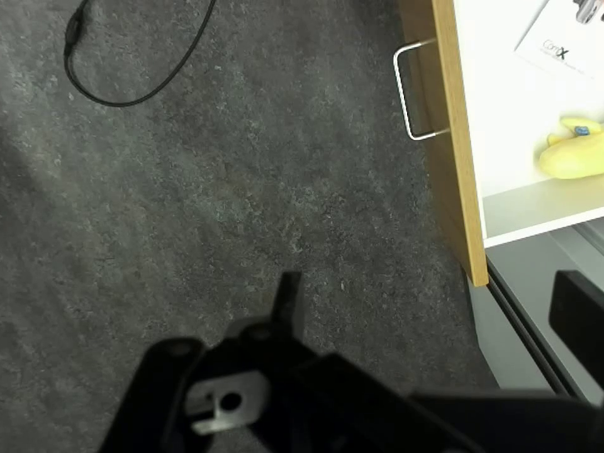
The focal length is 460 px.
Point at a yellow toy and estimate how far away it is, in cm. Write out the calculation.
Position in the image: (592, 148)
Opposite edges: (586, 118), (593, 175)
Size in pixels = √((593 - 586)² + (175 - 118)²) = 57 px
Physical size ≈ 7.1 cm
Depth = focal length · physical size / size in pixels = 460 · 7.1 / 57 = 57.3 cm
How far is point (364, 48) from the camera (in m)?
1.26
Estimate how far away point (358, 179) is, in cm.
145.6
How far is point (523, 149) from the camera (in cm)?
59.9
